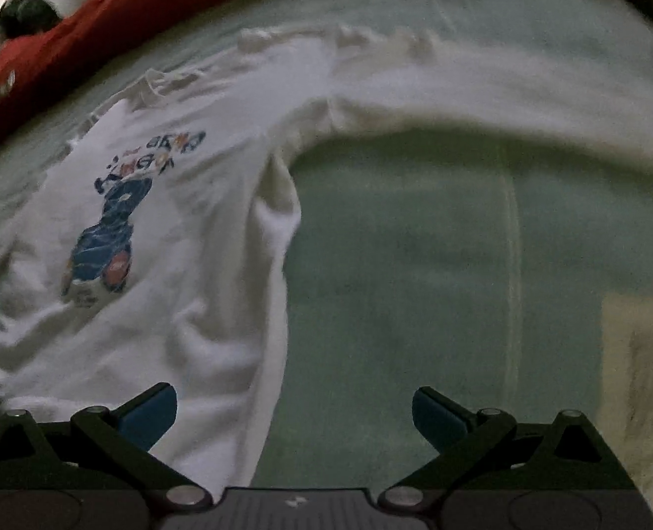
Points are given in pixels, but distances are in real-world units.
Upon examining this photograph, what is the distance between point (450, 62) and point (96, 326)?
13.64 inches

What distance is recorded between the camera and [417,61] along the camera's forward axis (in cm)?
26.5

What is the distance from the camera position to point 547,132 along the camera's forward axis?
0.657 feet

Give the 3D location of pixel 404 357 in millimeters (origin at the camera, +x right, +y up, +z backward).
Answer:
(39, -44, -173)

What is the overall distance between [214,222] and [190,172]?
0.216ft

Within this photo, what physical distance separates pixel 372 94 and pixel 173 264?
0.186m

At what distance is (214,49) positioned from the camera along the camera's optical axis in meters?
0.386

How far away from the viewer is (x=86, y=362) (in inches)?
8.84

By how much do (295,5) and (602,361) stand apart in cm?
48.3

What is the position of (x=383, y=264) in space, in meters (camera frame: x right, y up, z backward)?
(0.031, 0.001, -0.197)

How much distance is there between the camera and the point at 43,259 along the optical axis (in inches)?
12.06

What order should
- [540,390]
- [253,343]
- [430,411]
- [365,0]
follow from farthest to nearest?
1. [365,0]
2. [253,343]
3. [540,390]
4. [430,411]

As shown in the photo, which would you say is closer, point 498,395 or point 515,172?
point 498,395

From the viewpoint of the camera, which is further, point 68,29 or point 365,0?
point 68,29

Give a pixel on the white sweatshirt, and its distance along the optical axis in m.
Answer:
(190, 270), 0.228 m

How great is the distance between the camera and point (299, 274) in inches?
8.15

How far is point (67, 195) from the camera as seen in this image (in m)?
0.345

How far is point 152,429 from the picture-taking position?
96 mm
